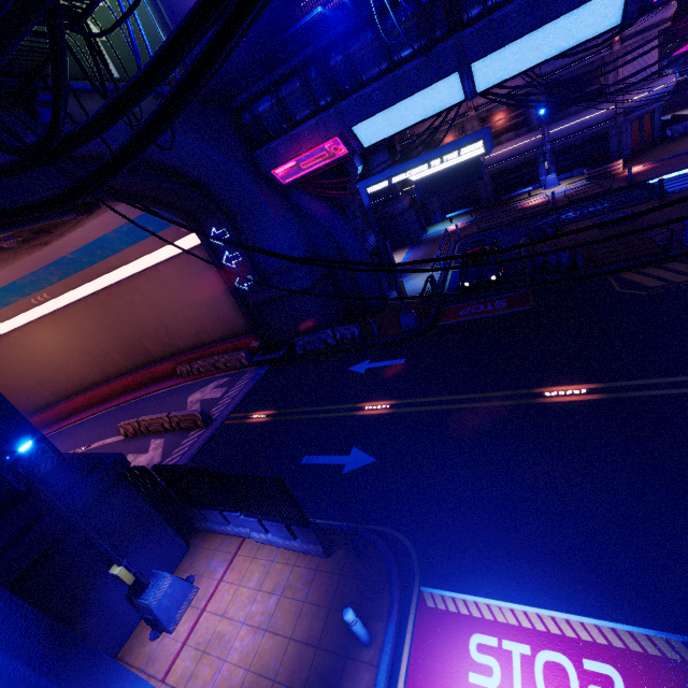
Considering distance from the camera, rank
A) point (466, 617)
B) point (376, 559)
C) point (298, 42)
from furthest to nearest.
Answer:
point (298, 42)
point (376, 559)
point (466, 617)

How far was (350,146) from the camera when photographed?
16.0 metres

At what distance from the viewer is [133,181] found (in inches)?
564

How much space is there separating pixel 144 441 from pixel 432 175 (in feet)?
64.1

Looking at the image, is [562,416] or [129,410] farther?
[129,410]

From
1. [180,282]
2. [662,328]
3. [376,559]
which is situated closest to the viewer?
[376,559]

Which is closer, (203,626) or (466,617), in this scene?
(466,617)

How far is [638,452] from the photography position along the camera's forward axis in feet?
26.3

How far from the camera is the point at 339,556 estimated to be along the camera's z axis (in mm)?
8523

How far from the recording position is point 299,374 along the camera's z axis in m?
18.4

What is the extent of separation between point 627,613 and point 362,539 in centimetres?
519

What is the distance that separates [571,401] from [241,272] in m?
17.4

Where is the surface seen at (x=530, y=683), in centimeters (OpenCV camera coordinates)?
(303, 550, 558)

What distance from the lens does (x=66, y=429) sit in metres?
26.0

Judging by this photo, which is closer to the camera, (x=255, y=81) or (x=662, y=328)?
(x=662, y=328)

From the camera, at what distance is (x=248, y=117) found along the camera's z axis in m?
16.2

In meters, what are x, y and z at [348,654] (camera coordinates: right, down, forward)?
(0.09, 6.06, 6.72)

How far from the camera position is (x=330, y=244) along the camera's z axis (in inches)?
794

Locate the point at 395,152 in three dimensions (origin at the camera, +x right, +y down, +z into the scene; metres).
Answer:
(4.43, -16.66, 29.88)

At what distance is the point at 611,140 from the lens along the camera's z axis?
27.5 metres

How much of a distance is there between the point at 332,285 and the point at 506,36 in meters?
13.2

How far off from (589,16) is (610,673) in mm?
17290

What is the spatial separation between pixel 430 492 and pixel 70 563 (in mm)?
8914
